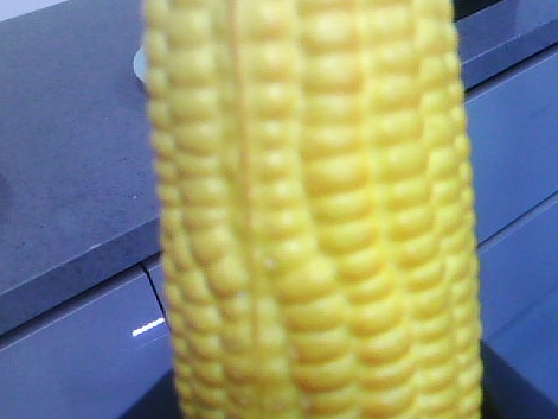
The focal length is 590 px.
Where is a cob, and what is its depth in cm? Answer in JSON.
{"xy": [310, 143], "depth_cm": 7.0}
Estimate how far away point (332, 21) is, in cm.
6.9
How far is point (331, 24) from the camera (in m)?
0.069
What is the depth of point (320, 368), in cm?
7.6
